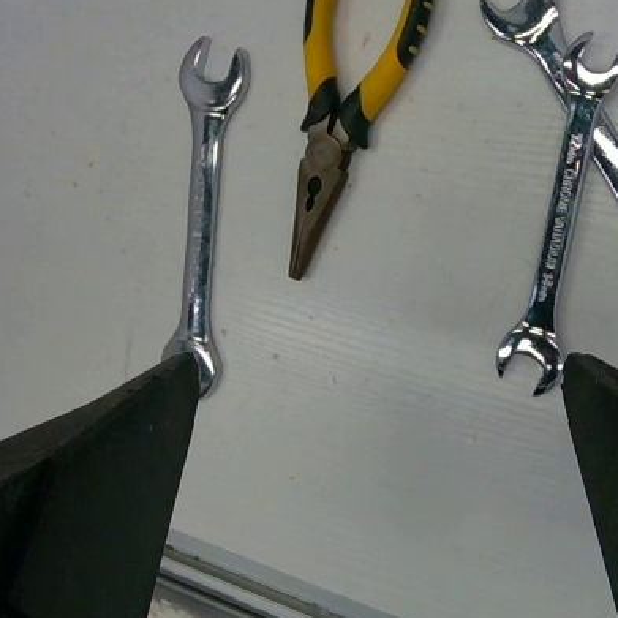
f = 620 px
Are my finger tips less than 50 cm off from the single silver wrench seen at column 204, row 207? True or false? True.
